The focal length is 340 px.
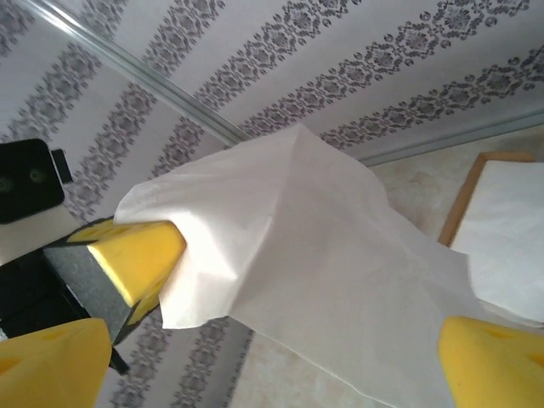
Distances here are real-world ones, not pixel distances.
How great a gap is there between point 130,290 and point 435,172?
0.598m

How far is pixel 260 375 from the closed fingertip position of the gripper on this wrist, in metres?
0.714

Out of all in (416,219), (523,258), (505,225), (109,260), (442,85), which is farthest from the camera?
(416,219)

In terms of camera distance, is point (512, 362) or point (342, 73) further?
point (342, 73)

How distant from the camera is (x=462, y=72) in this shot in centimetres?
51.8

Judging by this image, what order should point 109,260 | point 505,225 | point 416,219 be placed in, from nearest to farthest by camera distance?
point 109,260 < point 505,225 < point 416,219

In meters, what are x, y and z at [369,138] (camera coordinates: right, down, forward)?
(0.216, -0.153, 0.742)

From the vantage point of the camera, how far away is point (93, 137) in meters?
0.711

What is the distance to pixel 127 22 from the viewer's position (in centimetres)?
67.3

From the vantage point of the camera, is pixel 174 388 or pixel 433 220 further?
pixel 174 388

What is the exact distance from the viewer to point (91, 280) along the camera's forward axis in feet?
0.526

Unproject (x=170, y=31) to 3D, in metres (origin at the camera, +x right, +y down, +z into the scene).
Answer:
(-0.201, -0.347, 0.654)

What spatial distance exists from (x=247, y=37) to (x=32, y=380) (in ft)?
2.084

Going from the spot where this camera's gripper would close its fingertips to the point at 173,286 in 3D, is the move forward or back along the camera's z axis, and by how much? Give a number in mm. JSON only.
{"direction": "forward", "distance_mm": 71}

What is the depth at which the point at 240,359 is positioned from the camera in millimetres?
863

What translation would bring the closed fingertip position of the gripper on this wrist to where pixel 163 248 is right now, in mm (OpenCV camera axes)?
(-52, -16, 64)

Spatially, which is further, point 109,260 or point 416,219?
point 416,219

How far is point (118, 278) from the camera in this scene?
0.499ft

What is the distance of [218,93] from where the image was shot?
2.559 feet

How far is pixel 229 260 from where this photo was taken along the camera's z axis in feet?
0.440

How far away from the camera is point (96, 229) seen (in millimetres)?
184

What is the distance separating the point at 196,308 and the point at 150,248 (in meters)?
0.035

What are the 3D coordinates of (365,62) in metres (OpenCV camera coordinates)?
(0.158, -0.247, 0.565)

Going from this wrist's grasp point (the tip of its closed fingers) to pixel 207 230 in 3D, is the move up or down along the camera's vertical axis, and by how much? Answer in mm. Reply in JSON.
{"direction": "up", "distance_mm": 25}

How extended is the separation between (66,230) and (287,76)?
0.553 meters

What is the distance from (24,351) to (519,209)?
1.695ft

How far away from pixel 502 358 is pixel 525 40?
1.767 feet
